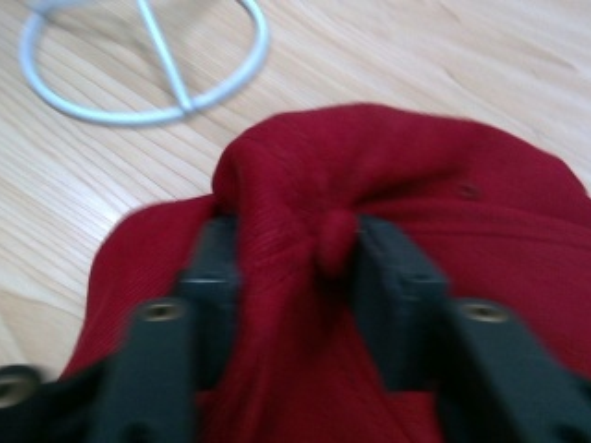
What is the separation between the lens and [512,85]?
23.0 cm

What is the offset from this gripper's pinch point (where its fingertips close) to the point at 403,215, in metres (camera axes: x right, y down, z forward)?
(0.039, -0.009, 0.036)

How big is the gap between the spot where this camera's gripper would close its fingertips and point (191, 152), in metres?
0.097

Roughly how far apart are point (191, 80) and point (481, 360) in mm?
197

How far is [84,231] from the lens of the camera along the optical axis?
161 millimetres

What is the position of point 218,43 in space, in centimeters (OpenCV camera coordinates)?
(-4.4, -10.2, 22.7)

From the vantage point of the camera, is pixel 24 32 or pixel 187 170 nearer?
pixel 187 170

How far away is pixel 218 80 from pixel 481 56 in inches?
5.99

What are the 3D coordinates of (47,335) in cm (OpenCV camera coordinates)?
(-9.1, 4.2, 13.9)

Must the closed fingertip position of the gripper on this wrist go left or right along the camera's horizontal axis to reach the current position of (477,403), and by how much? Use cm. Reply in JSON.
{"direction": "right", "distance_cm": 2.5}

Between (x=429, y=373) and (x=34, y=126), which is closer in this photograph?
(x=429, y=373)

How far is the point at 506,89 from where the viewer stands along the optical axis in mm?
228

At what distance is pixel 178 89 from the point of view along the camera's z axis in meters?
0.191

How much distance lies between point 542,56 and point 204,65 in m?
0.196

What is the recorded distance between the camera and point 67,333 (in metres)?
0.140

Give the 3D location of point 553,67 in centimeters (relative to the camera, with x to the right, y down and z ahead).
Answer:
(14.6, -8.8, 24.1)

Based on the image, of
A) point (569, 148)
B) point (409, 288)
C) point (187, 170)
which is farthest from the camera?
point (569, 148)

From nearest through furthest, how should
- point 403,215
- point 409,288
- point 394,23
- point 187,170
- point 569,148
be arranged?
point 409,288 < point 403,215 < point 187,170 < point 569,148 < point 394,23

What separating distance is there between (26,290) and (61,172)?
0.057 m

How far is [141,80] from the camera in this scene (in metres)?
0.207

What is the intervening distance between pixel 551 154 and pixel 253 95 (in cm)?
15.0

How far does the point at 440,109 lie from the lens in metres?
0.215

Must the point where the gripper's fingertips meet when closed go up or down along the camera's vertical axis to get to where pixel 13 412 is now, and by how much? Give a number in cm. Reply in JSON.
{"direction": "down", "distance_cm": 1.7}

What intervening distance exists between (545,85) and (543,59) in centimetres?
2.2

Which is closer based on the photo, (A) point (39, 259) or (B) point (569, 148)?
(A) point (39, 259)

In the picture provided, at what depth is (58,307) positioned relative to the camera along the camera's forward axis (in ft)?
0.473

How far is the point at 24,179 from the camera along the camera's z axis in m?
0.170
